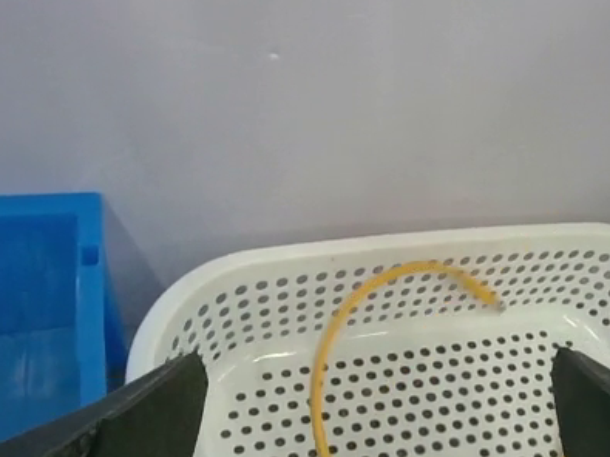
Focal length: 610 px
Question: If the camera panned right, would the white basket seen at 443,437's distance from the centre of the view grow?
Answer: no

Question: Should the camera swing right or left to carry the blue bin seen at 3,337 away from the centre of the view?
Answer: right

